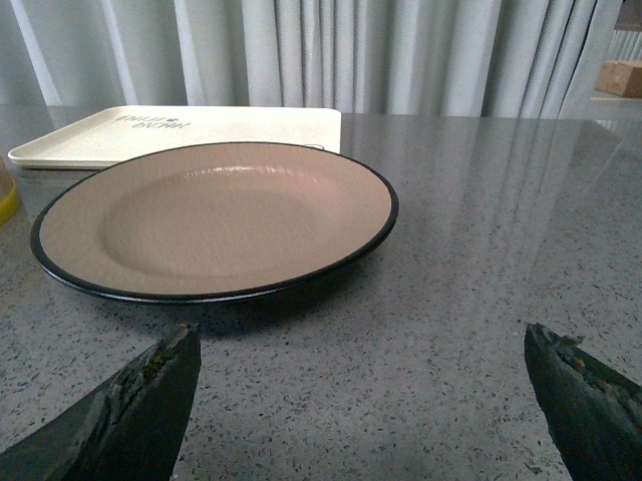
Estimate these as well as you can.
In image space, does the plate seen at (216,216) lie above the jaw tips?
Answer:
Yes.
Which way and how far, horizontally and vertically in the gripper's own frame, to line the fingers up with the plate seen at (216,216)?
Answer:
It's 3.5 in left and 2.5 in down.
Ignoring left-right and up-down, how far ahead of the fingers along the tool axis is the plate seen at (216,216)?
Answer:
7.8 in or so.
